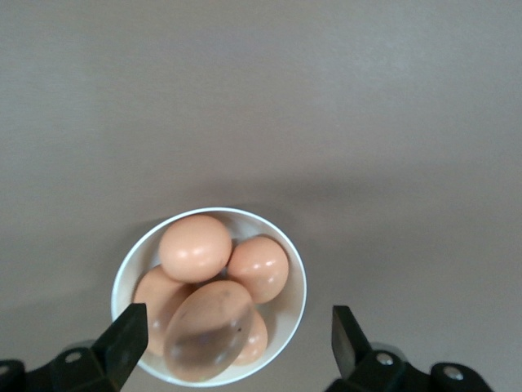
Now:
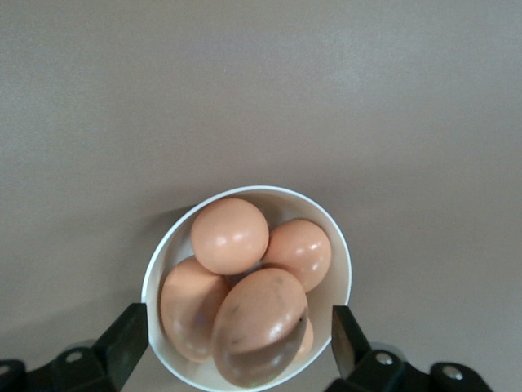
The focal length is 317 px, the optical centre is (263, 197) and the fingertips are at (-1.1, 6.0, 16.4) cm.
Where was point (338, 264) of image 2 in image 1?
[295, 277]
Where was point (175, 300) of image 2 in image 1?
[144, 300]
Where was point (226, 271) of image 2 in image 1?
[186, 280]
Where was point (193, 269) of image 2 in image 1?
[161, 274]
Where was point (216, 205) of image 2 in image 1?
[183, 221]
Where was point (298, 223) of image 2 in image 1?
[259, 240]
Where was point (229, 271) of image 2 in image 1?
[189, 280]
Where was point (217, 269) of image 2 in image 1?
[178, 277]
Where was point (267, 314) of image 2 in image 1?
[209, 323]
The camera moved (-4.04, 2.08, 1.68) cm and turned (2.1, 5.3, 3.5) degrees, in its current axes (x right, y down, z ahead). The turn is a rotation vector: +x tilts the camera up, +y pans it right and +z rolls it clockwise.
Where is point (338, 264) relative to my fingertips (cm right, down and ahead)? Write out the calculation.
In image 1: (295, 277)
Lens distortion: small
Without the rotation = (295, 277) rotated by (-2.1, -5.3, -3.5) degrees = (271, 288)
Parallax in x = 271 - 338 = -67 px
Pixels from centre = 271 - 263 = 8 px
Depth = (focal length * move right - pixels from centre * move ahead) / parallax = (317 * (-4.04) - 8 * 1.68) / (-67) = (-1280.68 - 13.44) / (-67) = -1294.12 / (-67) = 19.3 cm
Right of the camera = (x - centre x) * depth / focal length = (338 - 263) * 19.3 / 317 = 4.6 cm
Down from the camera = (y - centre y) * depth / focal length = (264 - 197) * 19.3 / 317 = 4.1 cm
Offset = (right, down, depth) - fingertips = (4.6, 4.1, 19.3) - (-1.1, 6.0, 16.4) = (5.7, -1.9, 2.9) cm
Between the fingers? no
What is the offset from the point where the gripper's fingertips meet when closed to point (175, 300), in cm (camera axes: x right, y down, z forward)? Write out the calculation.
In image 1: (144, 300)
Lens distortion: small
Without the rotation = (144, 300) rotated by (-2.1, -5.3, -3.5) degrees = (115, 326)
Parallax in x = 115 - 175 = -60 px
Pixels from centre = 115 - 263 = -148 px
Depth = (focal length * move right - pixels from centre * move ahead) / parallax = (317 * (-4.04) - (-148) * 1.68) / (-60) = (-1280.68 - (-248.64)) / (-60) = -1032.04 / (-60) = 17.2 cm
Right of the camera = (x - centre x) * depth / focal length = (175 - 263) * 17.2 / 317 = -4.8 cm
Down from the camera = (y - centre y) * depth / focal length = (300 - 197) * 17.2 / 317 = 5.6 cm
Offset = (right, down, depth) - fingertips = (-4.8, 5.6, 17.2) - (-1.1, 6.0, 16.4) = (-3.7, -0.4, 0.8) cm
Between the fingers? maybe
